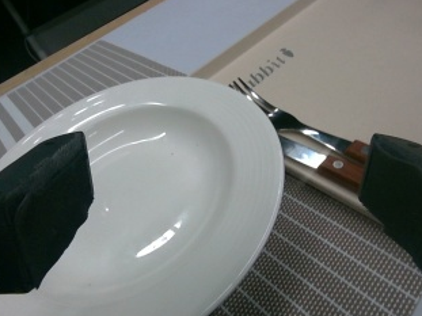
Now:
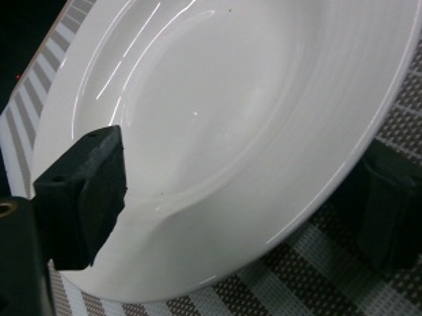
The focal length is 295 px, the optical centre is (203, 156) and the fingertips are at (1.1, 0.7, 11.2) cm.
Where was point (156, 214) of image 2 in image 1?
[81, 304]
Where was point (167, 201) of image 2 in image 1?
[93, 293]
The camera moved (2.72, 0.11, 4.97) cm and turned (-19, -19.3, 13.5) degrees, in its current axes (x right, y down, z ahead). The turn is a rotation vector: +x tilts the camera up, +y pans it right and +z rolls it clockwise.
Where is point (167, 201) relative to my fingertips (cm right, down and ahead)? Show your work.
Match in image 1: (93, 293)
Lens distortion: small
With the camera's turn undone = (93, 293) rotated by (19, 19.3, -13.5) degrees = (221, 191)
Parallax in x = 221 - 167 = 54 px
Pixels from centre = 221 - 203 = 18 px
Depth = (focal length * move right - pixels from centre * move ahead) / parallax = (295 * 2.72 - 18 * 4.97) / 54 = (802.4 - 89.46) / 54 = 712.94 / 54 = 13.2 cm
Right of the camera = (x - centre x) * depth / focal length = (167 - 203) * 13.2 / 295 = -1.6 cm
Down from the camera = (y - centre y) * depth / focal length = (201 - 156) * 13.2 / 295 = 2.0 cm
Offset = (right, down, depth) - fingertips = (-1.6, 2.0, 13.2) - (1.1, 0.7, 11.2) = (-2.7, 1.3, 2.0) cm
Is that point where the fingertips would close? no
